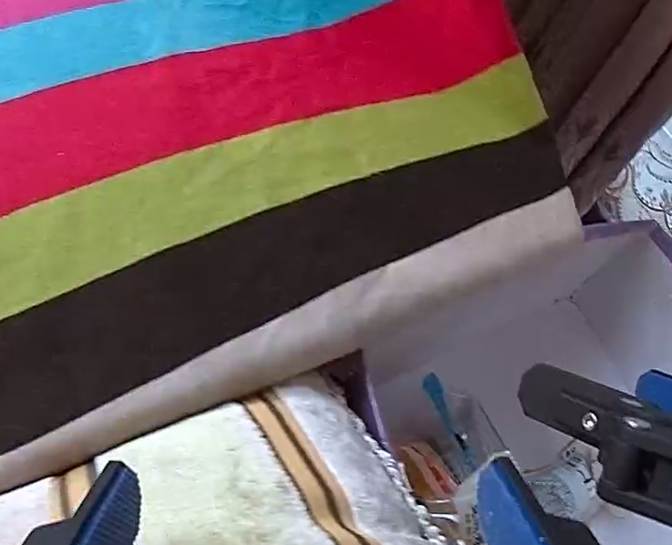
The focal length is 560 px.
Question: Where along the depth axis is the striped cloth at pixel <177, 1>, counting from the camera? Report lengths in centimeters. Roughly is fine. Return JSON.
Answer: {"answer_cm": 30}

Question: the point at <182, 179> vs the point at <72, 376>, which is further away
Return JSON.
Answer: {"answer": "point at <182, 179>"}

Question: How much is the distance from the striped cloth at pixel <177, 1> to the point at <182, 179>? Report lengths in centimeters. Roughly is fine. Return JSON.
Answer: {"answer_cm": 15}

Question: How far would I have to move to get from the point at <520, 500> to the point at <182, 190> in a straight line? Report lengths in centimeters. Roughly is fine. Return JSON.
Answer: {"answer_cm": 18}

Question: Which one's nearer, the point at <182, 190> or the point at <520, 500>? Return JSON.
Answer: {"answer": "point at <520, 500>"}

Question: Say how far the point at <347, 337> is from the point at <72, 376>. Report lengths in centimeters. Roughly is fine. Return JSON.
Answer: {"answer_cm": 10}

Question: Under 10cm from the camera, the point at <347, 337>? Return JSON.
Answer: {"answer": false}

